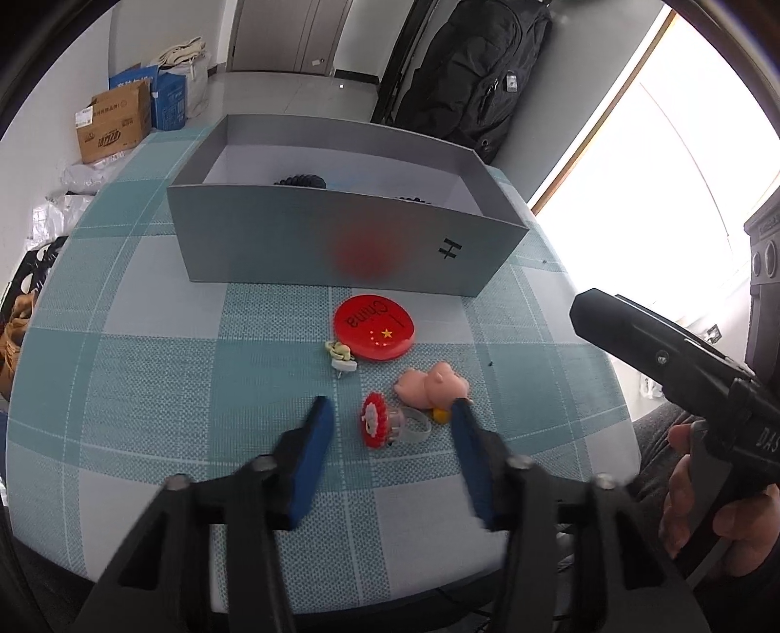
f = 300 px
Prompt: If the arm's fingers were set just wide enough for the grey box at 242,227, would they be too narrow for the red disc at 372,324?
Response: No.

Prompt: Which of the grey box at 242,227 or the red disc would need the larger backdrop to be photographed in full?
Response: The grey box.

